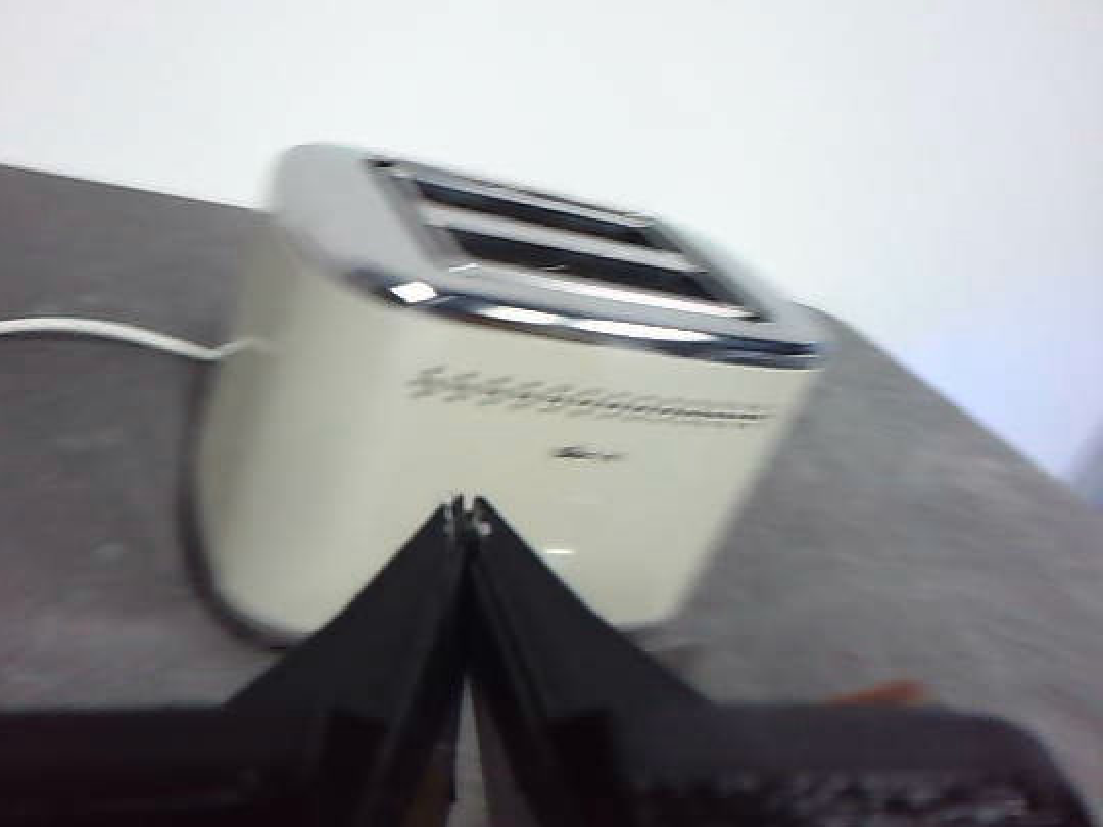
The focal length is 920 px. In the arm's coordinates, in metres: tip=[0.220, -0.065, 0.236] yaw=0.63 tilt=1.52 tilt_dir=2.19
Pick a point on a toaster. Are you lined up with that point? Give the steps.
Toaster: at (552, 356)
Where the gripper would land if lowered vertically: below the image
Error right in the image ≈ 0.048 m
Error up in the image ≈ 0.194 m
Image right, in the arm's axes = (cos(yaw), sin(yaw)) = (cos(0.63), sin(0.63)) = (0.808, 0.589)
Image up, in the arm's axes = (-sin(yaw), cos(yaw)) = (-0.589, 0.808)
Move = error right × image right + error up × image up = 0.048 × (0.808, 0.589) + 0.194 × (-0.589, 0.808) = (-0.075, 0.185) m
Goal = tip + move = (0.220, -0.065) + (-0.075, 0.185) = (0.145, 0.120) m
Length of the move = √((-0.075)² + 0.185²) = 0.200 m
Lined up (within 0.02 m)? 0.200 ≥ 0.02, so no
